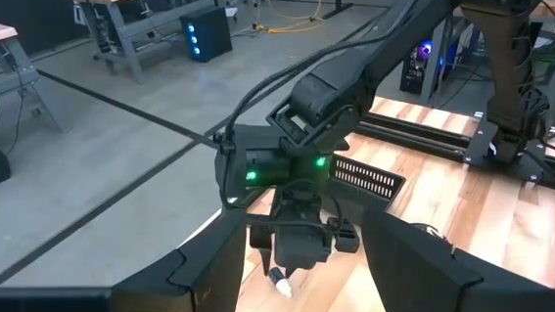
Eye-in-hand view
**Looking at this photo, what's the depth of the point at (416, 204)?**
57cm.

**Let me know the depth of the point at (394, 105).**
86cm.

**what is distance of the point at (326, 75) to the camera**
34cm.

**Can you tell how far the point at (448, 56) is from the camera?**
232cm.

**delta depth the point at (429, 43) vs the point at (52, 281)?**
73cm.

